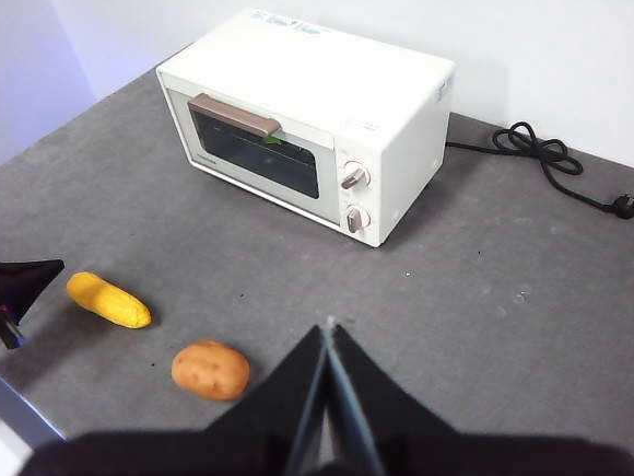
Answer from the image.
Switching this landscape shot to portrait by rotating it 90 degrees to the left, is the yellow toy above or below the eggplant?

below

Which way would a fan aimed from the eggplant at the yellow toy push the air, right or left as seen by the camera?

left

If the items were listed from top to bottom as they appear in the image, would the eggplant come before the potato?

yes

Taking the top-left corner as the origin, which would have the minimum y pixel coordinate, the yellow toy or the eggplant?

the eggplant

